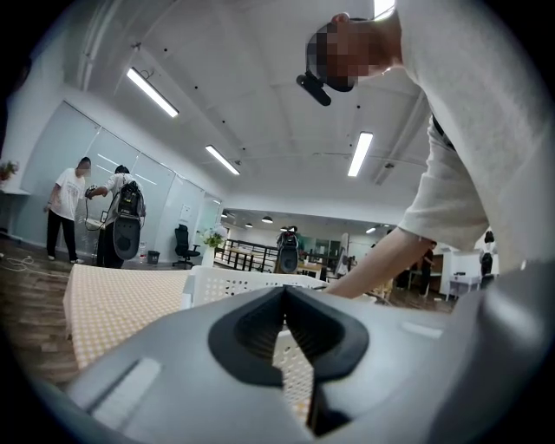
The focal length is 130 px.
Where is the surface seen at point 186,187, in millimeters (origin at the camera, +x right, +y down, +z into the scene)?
(-2569, -930, 3061)

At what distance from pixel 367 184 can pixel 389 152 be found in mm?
1231

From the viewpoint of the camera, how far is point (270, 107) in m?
2.178

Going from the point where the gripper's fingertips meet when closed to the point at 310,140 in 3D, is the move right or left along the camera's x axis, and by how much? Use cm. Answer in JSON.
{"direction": "right", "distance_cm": 73.2}

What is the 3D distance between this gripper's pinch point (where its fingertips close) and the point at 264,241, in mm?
5286

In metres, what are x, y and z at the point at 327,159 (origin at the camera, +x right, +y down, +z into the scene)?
(1.306, -1.726, 3.338)

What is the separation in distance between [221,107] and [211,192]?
253.3 centimetres

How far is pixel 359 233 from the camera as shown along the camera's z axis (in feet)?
15.910

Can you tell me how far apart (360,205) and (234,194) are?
13.689 feet

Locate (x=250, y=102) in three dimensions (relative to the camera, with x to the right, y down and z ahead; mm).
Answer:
(-612, -2416, 2077)

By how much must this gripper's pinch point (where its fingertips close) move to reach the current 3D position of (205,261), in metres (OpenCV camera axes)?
(-0.496, 0.204, 0.653)

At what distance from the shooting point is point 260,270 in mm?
3894

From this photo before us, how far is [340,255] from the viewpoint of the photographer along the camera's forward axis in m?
3.018

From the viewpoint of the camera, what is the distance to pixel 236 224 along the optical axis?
19.057 ft

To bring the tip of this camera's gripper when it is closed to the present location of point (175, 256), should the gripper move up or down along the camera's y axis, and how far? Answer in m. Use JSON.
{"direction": "down", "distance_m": 0.859}

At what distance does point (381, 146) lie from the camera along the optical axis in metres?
2.351

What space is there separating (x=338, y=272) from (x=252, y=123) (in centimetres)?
407.9

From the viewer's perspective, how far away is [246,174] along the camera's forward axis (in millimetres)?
4630

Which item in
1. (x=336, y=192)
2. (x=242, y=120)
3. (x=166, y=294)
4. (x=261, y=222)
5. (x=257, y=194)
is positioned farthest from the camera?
(x=261, y=222)

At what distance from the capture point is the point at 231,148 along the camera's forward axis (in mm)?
3195

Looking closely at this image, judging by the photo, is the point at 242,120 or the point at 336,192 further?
the point at 336,192

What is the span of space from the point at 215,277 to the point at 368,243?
18.987 ft

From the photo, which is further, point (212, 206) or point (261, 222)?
point (261, 222)

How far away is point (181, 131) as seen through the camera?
8.351 feet

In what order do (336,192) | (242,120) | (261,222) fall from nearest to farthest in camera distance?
1. (242,120)
2. (336,192)
3. (261,222)

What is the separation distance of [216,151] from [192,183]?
4.545 ft
